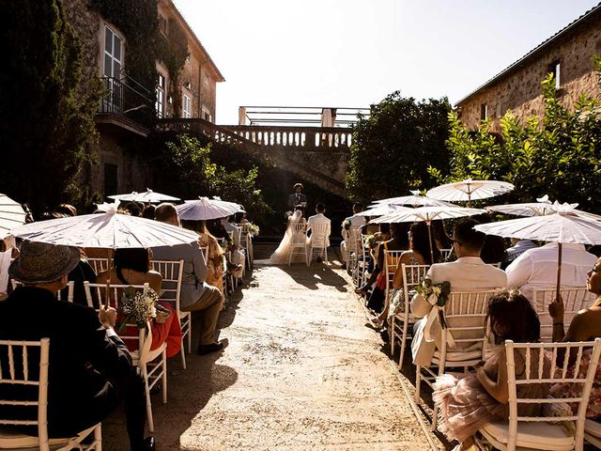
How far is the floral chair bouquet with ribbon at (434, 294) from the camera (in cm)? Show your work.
Edge pixels: (415, 291), (450, 291)
Physical size ≈ 24.8 cm
Size in the image = 450 − 415 = 35 px
Focal length ≈ 500 px
Distance = focal length × physical size ÷ size in the image = 500 × 24.8 ÷ 35 = 354.3 cm
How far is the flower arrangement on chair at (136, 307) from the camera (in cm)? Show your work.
Edge pixels: (138, 288), (138, 327)
Physical size ≈ 26.2 cm
Size in the image = 327 − 288 = 39 px
Distance = focal length × physical size ÷ size in the image = 500 × 26.2 ÷ 39 = 335.9 cm
